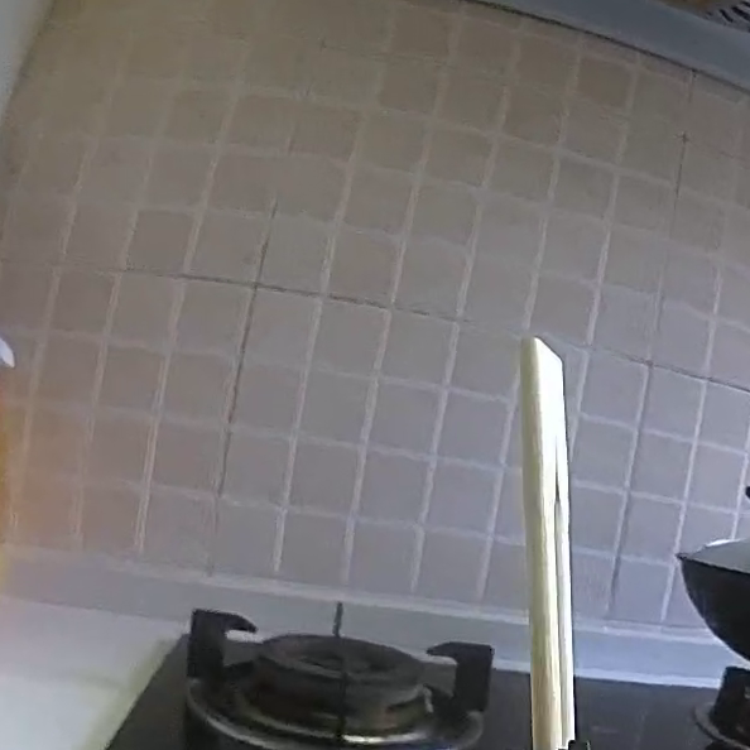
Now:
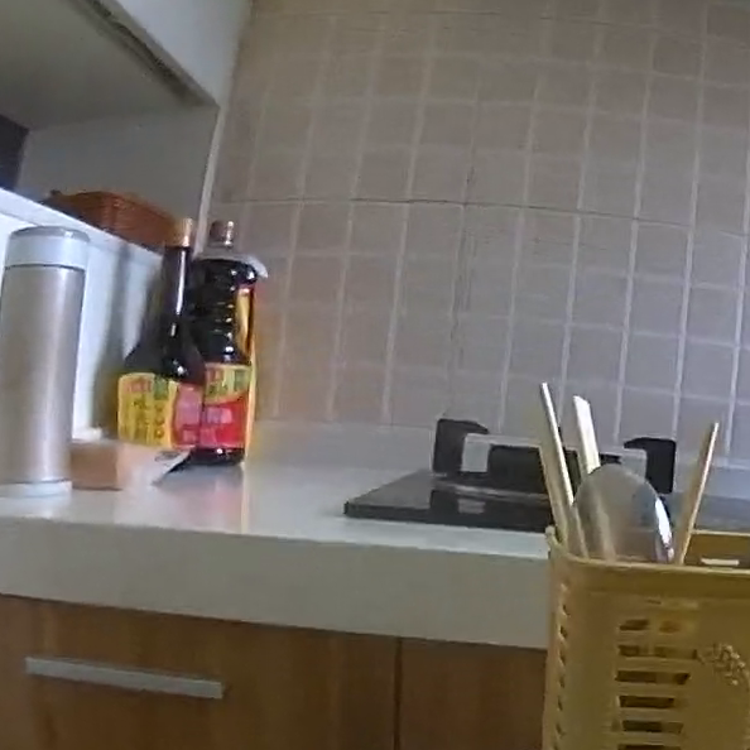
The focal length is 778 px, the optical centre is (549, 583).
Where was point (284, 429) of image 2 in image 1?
[23, 559]
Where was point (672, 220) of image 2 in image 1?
[501, 323]
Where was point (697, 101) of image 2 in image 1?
[550, 177]
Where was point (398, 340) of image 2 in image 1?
[159, 454]
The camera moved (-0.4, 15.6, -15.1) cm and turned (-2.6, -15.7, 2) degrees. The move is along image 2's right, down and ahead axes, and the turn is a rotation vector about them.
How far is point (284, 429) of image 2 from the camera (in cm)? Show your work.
In image 1: (23, 559)
Lens distortion: too large to triangulate
Depth by eye: about 97.6 cm
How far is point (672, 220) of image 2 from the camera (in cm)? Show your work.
In image 1: (501, 323)
Lens distortion: too large to triangulate
Depth by eye: about 94.0 cm
